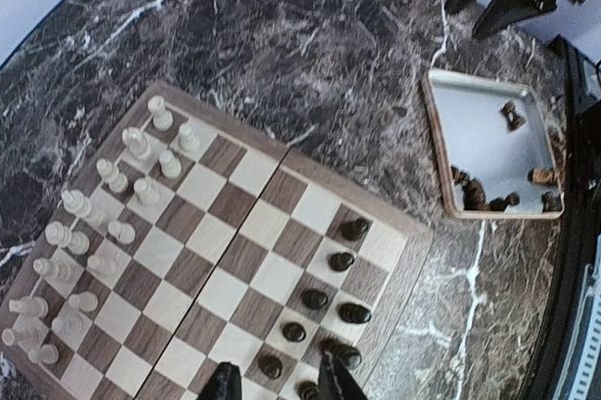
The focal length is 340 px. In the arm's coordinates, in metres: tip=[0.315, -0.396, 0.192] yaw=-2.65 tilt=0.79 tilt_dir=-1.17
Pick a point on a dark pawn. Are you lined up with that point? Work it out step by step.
Dark pawn: at (353, 313)
Where the gripper would land if it went straight down: (260, 342)
Offset right in the picture: about 0.060 m
Offset up in the picture: about 0.019 m
Picture right, in the arm's axes = (cos(yaw), sin(yaw)) = (cos(-2.65), sin(-2.65)) = (-0.882, -0.472)
Picture up, in the arm's axes = (-sin(yaw), cos(yaw)) = (0.472, -0.882)
Move = offset right * picture right + offset up * picture up = 0.060 * (-0.882, -0.472) + 0.019 * (0.472, -0.882) = (-0.044, -0.045) m
Target = tip + move = (0.315, -0.396) + (-0.044, -0.045) = (0.271, -0.441) m
Distance to move = sqrt((-0.044)^2 + (-0.045)^2) = 0.063 m
Lined up (within 0.02 m)? 0.063 >= 0.02, so no
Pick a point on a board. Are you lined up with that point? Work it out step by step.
Board: at (239, 235)
Where the gripper would land if it went straight down: (260, 342)
Offset right in the picture: about -0.017 m
Offset up in the picture: about 0.079 m
Picture right, in the arm's axes = (cos(yaw), sin(yaw)) = (cos(-2.65), sin(-2.65)) = (-0.882, -0.472)
Picture up, in the arm's axes = (-sin(yaw), cos(yaw)) = (0.472, -0.882)
Move = offset right * picture right + offset up * picture up = -0.017 * (-0.882, -0.472) + 0.079 * (0.472, -0.882) = (0.052, -0.062) m
Target = tip + move = (0.315, -0.396) + (0.052, -0.062) = (0.367, -0.458) m
Distance to move = sqrt(0.052^2 + (-0.062)^2) = 0.081 m
Lined up (within 0.02 m)? 0.081 >= 0.02, so no
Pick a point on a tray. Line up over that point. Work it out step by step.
Tray: at (473, 138)
Where the gripper would land if it went straight down: (260, 342)
Offset right in the picture: about 0.230 m
Offset up in the picture: about 0.188 m
Picture right, in the arm's axes = (cos(yaw), sin(yaw)) = (cos(-2.65), sin(-2.65)) = (-0.882, -0.472)
Picture up, in the arm's axes = (-sin(yaw), cos(yaw)) = (0.472, -0.882)
Move = offset right * picture right + offset up * picture up = 0.230 * (-0.882, -0.472) + 0.188 * (0.472, -0.882) = (-0.114, -0.274) m
Target = tip + move = (0.315, -0.396) + (-0.114, -0.274) = (0.201, -0.670) m
Distance to move = sqrt((-0.114)^2 + (-0.274)^2) = 0.297 m
Lined up to begin with (within 0.02 m)? 0.297 >= 0.02, so no
